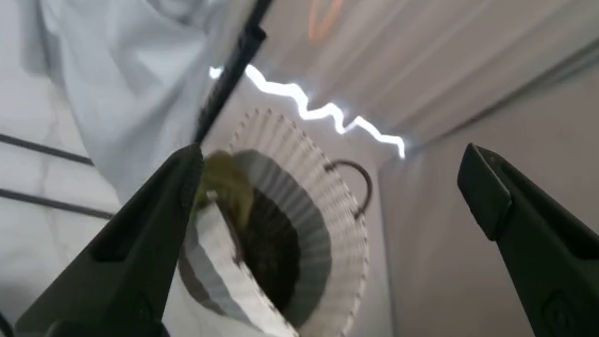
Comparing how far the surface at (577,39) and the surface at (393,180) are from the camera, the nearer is the surface at (577,39).
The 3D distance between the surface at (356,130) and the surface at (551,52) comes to 82 cm.
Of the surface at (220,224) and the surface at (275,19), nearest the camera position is the surface at (220,224).
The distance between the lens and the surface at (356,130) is 166 cm.
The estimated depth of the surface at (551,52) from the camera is 115 cm.
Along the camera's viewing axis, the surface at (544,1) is 101 cm out.
